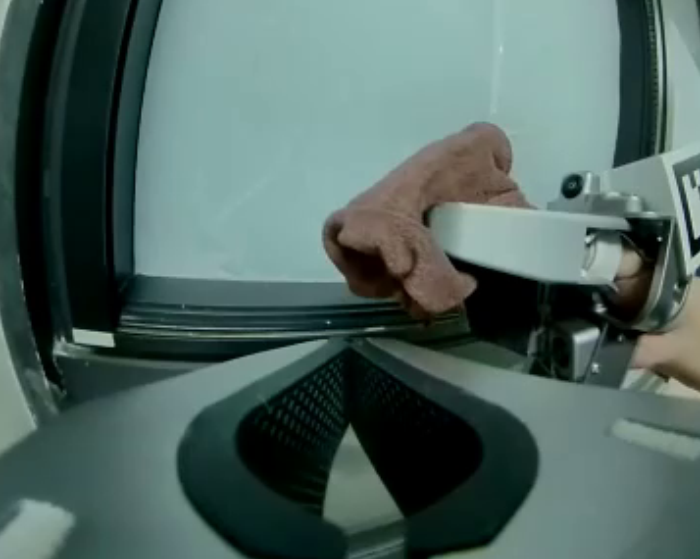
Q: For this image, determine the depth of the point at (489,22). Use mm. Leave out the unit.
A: 275
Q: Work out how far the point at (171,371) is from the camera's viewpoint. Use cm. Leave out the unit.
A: 23.9
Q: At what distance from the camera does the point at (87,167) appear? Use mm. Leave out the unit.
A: 147
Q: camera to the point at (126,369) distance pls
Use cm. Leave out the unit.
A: 23.0
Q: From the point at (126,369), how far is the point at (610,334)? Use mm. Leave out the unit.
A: 353
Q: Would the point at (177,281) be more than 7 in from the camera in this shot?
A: Yes
